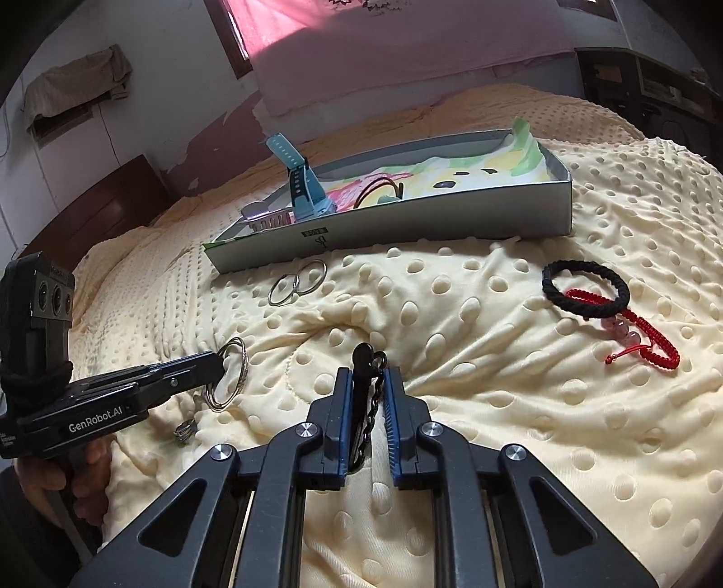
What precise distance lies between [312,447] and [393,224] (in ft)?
0.47

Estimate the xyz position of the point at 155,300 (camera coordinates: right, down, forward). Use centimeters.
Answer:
(-30.3, -0.8, 32.2)

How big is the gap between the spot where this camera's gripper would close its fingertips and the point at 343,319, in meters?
0.04

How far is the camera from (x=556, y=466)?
65 mm

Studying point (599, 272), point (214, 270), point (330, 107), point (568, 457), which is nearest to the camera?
point (568, 457)

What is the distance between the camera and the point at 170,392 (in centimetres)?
12.4

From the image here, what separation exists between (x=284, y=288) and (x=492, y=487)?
0.595 feet

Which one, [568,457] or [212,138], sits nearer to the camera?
[568,457]

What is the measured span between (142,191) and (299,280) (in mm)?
1746

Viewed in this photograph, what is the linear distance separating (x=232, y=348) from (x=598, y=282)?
0.22 m

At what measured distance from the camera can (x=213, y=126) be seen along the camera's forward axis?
108.3cm

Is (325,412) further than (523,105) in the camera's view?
No

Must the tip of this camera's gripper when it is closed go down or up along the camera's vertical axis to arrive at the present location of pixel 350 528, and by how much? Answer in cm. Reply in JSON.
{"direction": "down", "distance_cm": 4.3}

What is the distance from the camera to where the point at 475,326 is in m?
0.11

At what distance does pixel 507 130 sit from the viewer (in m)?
0.28

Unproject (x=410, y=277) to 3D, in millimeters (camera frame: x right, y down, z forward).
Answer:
(24, -14, 141)

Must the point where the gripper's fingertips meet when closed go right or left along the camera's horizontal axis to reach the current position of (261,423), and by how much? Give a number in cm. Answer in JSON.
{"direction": "left", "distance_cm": 4.9}

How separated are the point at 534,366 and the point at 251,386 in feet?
0.44

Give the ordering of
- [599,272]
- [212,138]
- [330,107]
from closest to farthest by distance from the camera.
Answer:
[599,272] → [330,107] → [212,138]

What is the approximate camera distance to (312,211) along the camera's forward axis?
259 mm

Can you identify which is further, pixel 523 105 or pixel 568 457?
pixel 523 105

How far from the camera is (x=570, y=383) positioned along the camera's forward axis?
0.265 ft

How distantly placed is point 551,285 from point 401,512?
11.5cm

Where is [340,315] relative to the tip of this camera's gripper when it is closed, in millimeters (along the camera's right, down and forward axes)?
(-13, -31, 21)

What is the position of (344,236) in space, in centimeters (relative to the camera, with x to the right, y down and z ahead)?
(-1.4, -4.9, 19.5)

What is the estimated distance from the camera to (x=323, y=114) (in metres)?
0.99

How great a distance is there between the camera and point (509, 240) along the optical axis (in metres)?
0.14
